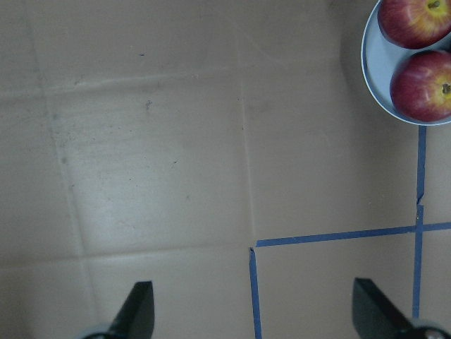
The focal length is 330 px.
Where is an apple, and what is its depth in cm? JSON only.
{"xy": [420, 85], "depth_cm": 35.0}
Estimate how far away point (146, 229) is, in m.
0.461
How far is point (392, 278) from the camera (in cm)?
47.9
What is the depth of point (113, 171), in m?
0.442
